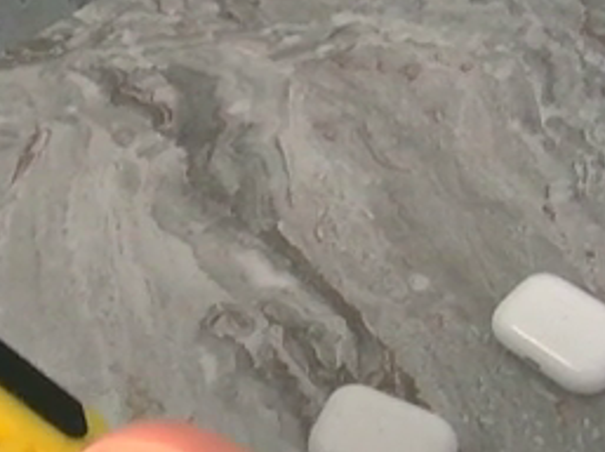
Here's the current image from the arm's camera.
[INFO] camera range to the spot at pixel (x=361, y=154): 550mm
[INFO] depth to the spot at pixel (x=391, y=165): 542mm
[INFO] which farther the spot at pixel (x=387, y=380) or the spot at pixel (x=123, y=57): the spot at pixel (x=123, y=57)
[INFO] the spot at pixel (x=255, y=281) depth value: 494mm
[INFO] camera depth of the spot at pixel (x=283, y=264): 500mm
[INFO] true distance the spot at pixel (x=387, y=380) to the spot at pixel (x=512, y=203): 130mm
